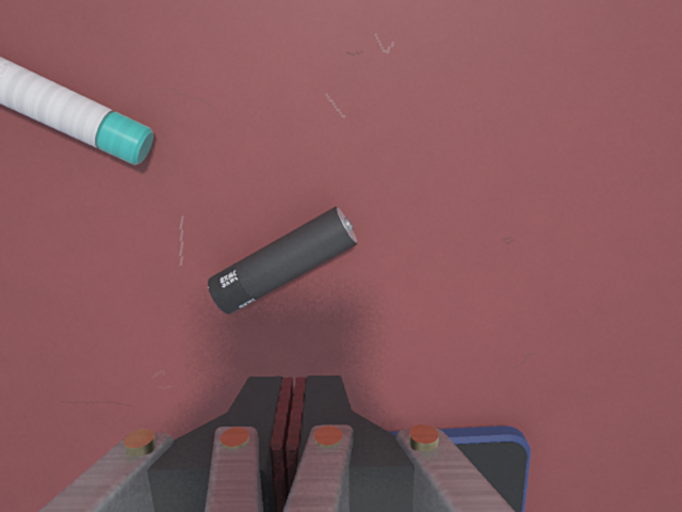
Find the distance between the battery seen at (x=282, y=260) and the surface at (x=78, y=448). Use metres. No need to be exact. 0.12 m
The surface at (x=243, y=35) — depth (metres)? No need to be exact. 0.15 m
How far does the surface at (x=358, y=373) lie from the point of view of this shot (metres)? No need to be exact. 0.19 m
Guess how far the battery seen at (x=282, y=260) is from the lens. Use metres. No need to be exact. 0.16 m
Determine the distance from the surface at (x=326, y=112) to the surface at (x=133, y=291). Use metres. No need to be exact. 0.09 m
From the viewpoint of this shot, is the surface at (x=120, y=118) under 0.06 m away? no
